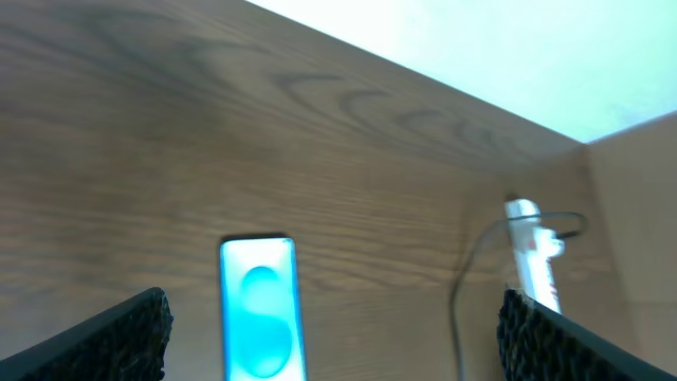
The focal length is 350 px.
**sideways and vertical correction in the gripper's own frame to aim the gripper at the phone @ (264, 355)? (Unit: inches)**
3 inches left, 8 inches down.

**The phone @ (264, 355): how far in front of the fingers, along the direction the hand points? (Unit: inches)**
Approximately 6 inches.

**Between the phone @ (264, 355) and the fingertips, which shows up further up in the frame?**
The fingertips.

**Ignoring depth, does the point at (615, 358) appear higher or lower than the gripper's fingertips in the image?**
Lower.

